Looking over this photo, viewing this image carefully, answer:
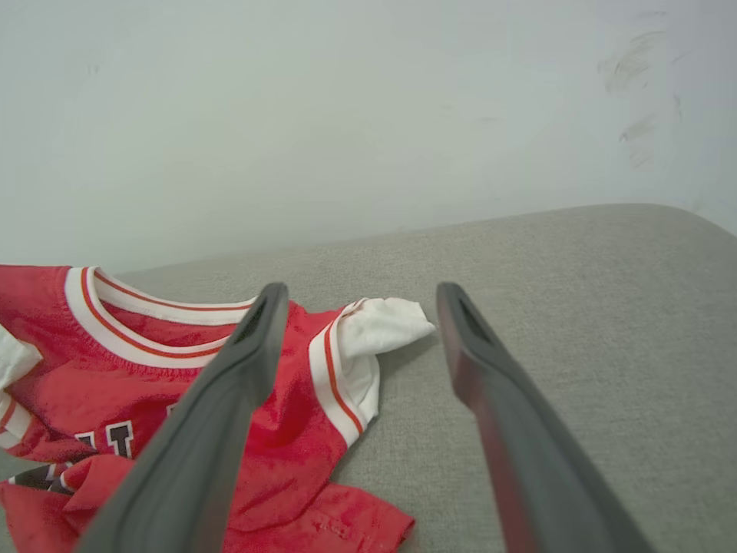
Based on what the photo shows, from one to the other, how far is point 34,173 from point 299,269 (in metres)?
0.579

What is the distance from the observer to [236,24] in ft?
1.589

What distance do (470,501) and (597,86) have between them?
553 mm

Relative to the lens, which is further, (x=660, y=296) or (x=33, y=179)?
(x=33, y=179)

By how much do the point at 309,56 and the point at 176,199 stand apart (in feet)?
1.076

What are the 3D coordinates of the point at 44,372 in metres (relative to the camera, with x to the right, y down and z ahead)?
(-0.213, 0.063, 0.233)

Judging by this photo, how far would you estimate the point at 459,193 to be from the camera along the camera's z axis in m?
0.600

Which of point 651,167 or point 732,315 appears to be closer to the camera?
point 732,315

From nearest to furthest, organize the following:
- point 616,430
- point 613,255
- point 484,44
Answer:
point 616,430
point 613,255
point 484,44

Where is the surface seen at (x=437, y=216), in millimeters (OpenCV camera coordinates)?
(114, -100, 624)

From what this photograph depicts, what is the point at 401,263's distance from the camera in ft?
1.272

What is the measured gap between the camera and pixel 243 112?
0.547m

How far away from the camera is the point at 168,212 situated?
0.647 metres

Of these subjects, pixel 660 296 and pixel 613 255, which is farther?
pixel 613 255

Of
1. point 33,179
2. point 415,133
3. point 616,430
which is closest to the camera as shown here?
point 616,430

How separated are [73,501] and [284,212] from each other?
504 millimetres

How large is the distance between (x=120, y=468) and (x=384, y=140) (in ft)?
1.654

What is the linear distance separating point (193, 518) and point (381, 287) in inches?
11.92

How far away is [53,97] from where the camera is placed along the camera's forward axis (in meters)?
0.546

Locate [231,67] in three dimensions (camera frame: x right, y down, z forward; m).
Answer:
(-0.194, -0.296, 0.514)

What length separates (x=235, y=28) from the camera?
0.486 m

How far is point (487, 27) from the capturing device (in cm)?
47.4

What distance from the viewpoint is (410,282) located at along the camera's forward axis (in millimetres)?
354
